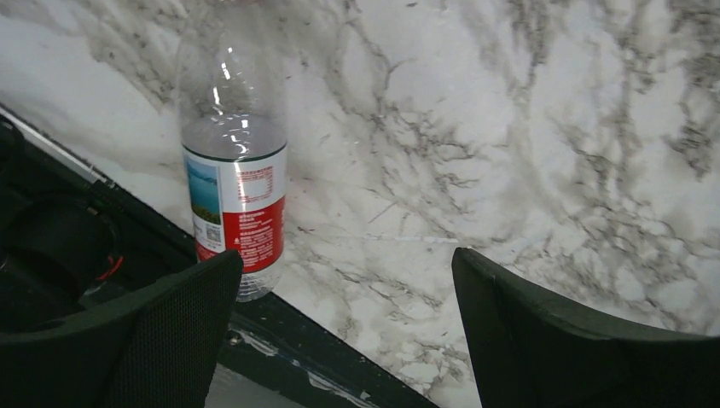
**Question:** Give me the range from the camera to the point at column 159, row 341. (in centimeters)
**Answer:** approx. 8.9 cm

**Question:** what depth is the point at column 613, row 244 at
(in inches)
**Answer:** approx. 14.2 in

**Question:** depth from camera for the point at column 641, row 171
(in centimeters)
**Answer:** approx. 31.2 cm

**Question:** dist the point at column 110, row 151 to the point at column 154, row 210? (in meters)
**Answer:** approx. 0.056 m

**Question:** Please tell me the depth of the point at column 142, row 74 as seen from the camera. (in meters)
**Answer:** approx. 0.235 m

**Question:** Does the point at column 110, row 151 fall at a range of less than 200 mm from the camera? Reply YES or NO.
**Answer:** NO

